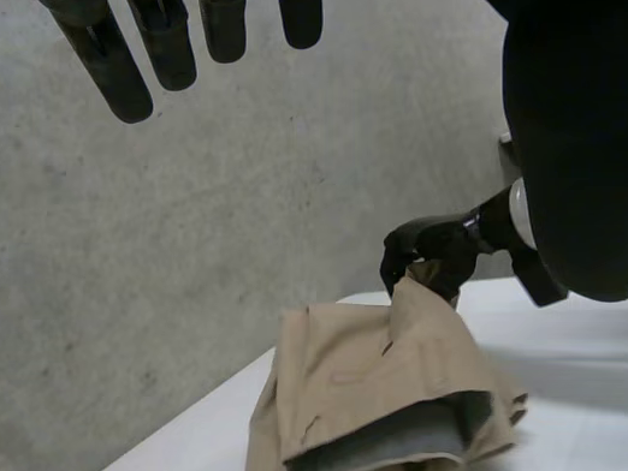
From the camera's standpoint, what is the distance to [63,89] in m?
0.670

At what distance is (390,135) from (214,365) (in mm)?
735

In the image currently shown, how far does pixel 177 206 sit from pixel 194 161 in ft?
0.285

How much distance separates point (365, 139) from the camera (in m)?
1.135

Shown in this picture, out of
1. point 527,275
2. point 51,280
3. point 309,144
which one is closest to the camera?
point 527,275

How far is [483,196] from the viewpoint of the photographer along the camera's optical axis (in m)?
1.514

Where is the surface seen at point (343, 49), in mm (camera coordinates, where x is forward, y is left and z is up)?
(1128, -71, 448)

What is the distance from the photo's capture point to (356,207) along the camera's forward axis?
1.077 meters

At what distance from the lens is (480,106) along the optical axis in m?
1.597

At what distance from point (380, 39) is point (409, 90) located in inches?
6.34

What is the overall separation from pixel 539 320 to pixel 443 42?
1160 millimetres

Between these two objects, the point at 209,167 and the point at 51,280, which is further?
the point at 209,167

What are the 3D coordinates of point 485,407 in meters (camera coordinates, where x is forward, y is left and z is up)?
(0.348, -0.127, -0.128)

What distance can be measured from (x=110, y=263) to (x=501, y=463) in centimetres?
55.6

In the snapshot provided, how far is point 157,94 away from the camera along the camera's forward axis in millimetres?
772

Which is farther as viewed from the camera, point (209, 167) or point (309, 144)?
point (309, 144)

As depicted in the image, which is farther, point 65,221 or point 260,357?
point 260,357

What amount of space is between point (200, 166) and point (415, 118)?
717mm

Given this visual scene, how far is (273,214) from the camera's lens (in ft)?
2.968

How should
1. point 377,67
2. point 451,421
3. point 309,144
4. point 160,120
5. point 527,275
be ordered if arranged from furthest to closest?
point 377,67, point 309,144, point 160,120, point 527,275, point 451,421

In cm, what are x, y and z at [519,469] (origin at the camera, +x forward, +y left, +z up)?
(36.4, -15.8, -18.1)

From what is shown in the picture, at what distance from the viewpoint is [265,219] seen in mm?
889

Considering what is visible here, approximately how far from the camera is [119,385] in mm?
666
